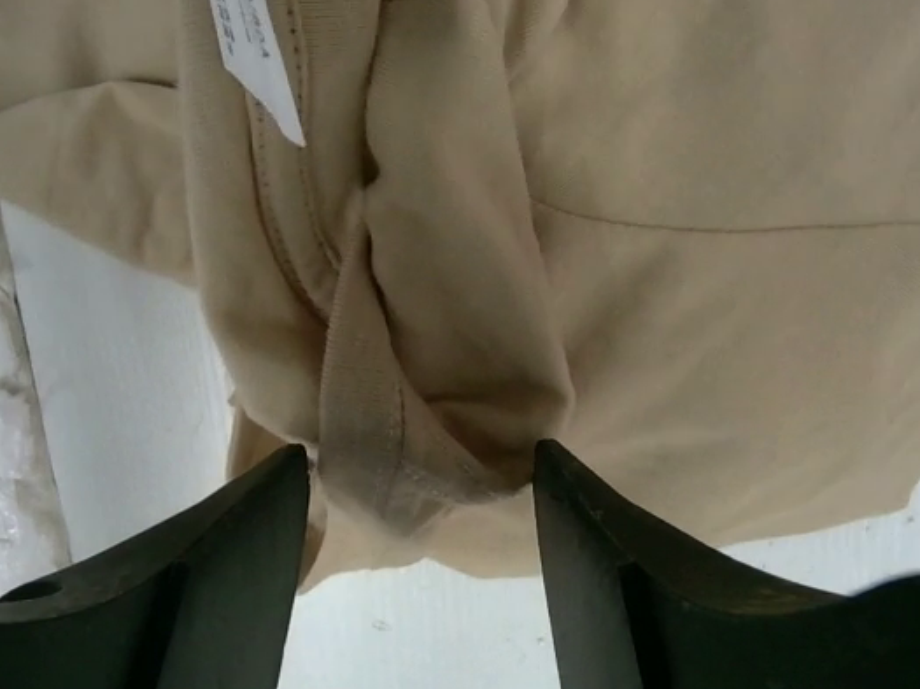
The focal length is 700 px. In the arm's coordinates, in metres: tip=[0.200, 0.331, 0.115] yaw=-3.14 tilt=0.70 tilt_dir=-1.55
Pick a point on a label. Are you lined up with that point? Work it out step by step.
Label: at (270, 92)
Going straight down, the gripper lands at: (420, 459)
Offset right in the picture ≈ -0.023 m
Offset up in the picture ≈ 0.070 m
Picture right, in the arm's axes = (cos(yaw), sin(yaw)) = (cos(-3.14), sin(-3.14)) = (-1.000, -0.002)
Picture up, in the arm's axes = (-sin(yaw), cos(yaw)) = (0.002, -1.000)
Move = offset right × picture right + offset up × picture up = -0.023 × (-1.000, -0.002) + 0.070 × (0.002, -1.000) = (0.023, -0.070) m
Goal = tip + move = (0.200, 0.331) + (0.023, -0.070) = (0.223, 0.261) m
Length of the move = √(0.023² + (-0.070)²) = 0.074 m
Lined up (within 0.02 m)? 0.074 ≥ 0.02, so no
